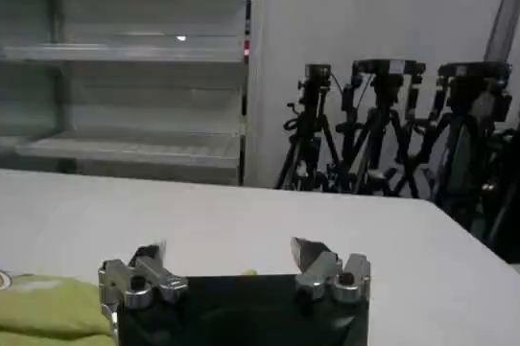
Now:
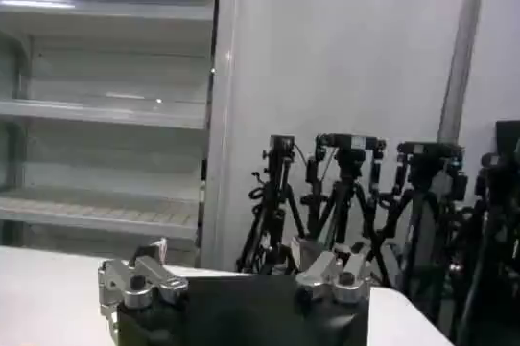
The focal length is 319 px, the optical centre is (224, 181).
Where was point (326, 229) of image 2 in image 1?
[360, 156]
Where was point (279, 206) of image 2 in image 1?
[315, 134]
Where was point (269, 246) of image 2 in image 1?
[305, 174]
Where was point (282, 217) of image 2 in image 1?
[318, 144]
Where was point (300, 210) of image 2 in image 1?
[335, 138]
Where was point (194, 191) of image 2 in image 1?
[234, 125]
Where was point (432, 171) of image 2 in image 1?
[473, 93]
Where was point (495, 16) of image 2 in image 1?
out of view
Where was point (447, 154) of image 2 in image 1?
[492, 74]
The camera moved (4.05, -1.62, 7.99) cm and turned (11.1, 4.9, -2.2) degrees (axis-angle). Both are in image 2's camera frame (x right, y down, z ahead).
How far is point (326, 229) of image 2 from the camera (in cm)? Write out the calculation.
Same point in image 1: (360, 156)
Lens distortion: small
Corrected for the turn = (360, 156) rotated by (-11.1, -4.9, 2.2) degrees = (329, 222)
Shift in y = 222 - 229 = -7 px, too small to triangulate
Depth by eye ≈ 119.9 cm
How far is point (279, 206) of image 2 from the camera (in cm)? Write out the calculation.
Same point in image 1: (315, 134)
Lens distortion: small
Corrected for the turn = (315, 134) rotated by (-11.1, -4.9, 2.2) degrees = (286, 199)
Shift in x = 286 - 279 = 7 px, too small to triangulate
Depth by eye ≈ 109.0 cm
